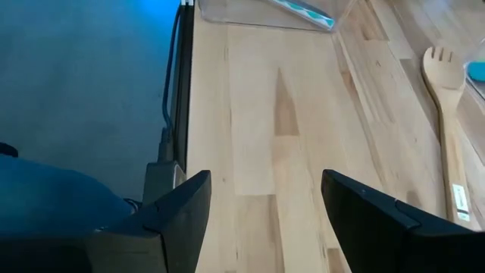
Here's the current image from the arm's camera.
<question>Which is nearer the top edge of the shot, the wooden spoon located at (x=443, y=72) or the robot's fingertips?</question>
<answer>the wooden spoon located at (x=443, y=72)</answer>
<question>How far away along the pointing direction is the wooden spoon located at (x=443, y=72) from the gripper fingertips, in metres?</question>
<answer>0.280</answer>
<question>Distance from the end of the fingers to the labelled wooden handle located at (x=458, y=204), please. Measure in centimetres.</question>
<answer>27.7</answer>
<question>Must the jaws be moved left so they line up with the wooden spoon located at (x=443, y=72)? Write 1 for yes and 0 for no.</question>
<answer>0</answer>
